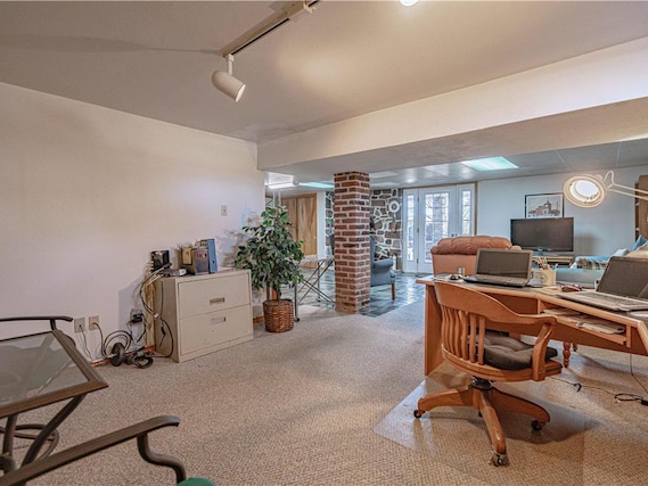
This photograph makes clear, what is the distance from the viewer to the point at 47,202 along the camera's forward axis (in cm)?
256

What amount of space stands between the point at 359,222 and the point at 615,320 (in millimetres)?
2954

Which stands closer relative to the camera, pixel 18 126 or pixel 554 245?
pixel 18 126

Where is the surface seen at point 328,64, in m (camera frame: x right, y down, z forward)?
(0.03, -1.16, 2.07)

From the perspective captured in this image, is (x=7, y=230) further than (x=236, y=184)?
No

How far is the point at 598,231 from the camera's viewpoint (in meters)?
5.35

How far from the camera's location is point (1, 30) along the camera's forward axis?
172 centimetres

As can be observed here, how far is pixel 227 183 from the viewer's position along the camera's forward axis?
12.3 feet

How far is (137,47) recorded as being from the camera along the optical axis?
189cm

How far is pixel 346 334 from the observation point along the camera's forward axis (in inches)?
133

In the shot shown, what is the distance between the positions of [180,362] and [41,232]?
4.91 feet

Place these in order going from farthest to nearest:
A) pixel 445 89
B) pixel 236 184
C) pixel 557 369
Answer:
pixel 236 184 → pixel 445 89 → pixel 557 369

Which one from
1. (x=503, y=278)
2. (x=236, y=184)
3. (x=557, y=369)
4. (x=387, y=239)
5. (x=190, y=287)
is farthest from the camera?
(x=387, y=239)

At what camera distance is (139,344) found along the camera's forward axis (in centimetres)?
307

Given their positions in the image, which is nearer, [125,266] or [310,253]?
[125,266]

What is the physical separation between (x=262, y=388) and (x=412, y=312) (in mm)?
2449

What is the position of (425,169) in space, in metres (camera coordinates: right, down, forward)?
(1.54, -1.12, 4.81)

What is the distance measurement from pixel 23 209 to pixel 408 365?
10.5ft

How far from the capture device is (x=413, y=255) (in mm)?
7439

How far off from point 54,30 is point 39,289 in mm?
1861

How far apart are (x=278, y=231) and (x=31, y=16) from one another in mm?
2452

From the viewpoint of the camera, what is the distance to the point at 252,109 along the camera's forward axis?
287 centimetres

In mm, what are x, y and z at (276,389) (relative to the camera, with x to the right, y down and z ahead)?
(-338, 1042, 2275)
